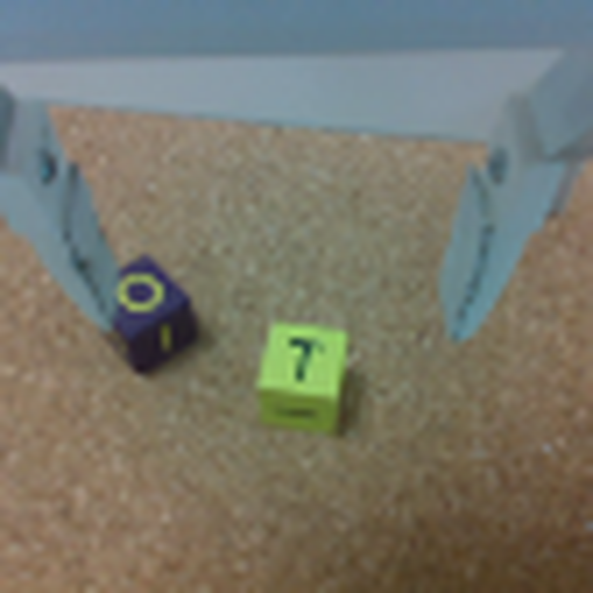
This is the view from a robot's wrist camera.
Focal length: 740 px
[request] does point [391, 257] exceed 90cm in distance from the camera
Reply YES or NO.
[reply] NO
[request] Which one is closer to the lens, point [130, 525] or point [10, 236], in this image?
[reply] The nearer one is point [130, 525].
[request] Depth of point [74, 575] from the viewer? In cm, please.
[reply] It's about 28.8cm away.
